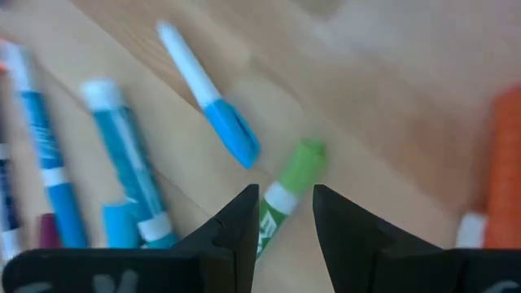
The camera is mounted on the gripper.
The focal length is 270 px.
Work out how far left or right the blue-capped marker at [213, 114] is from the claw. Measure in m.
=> 0.034 m left.
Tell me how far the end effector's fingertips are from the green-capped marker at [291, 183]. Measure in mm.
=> 18 mm.
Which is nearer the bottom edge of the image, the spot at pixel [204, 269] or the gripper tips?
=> The spot at pixel [204, 269].
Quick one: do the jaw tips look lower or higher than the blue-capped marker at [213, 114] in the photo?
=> Lower.
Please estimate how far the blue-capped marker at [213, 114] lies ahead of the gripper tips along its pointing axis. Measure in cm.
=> 3.3 cm.
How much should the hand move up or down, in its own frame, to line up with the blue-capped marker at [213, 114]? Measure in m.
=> 0.025 m up.
